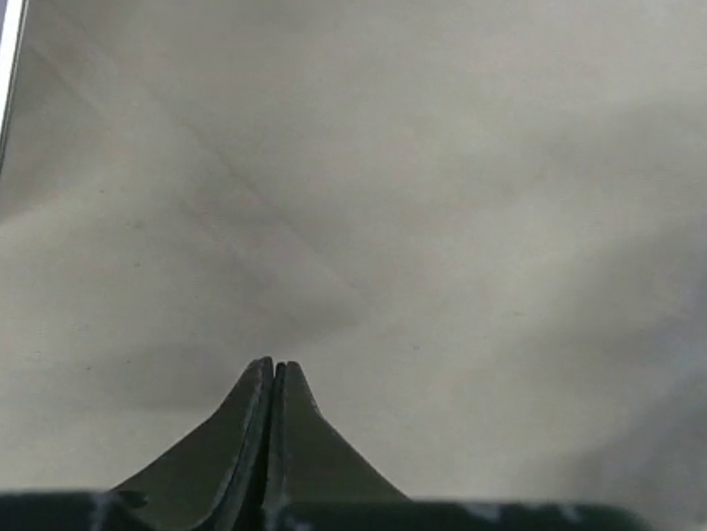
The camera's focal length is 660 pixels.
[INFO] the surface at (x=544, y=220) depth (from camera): 184 millimetres
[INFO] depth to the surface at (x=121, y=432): 167 millimetres
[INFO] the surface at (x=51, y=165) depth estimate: 140 millimetres
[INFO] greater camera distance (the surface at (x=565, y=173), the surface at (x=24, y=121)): the surface at (x=565, y=173)
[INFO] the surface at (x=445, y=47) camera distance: 159 millimetres
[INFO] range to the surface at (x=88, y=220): 147 millimetres
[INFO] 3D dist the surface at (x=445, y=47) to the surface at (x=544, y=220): 55 millimetres
